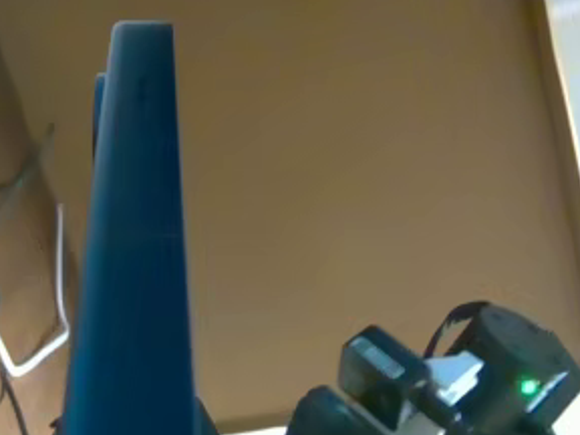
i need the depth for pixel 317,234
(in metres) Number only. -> 1.068
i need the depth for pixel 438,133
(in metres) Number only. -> 1.035
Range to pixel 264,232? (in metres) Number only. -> 1.065
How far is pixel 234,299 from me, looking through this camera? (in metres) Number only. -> 1.093
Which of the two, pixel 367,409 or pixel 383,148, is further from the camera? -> pixel 383,148
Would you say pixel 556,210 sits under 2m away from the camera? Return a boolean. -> true
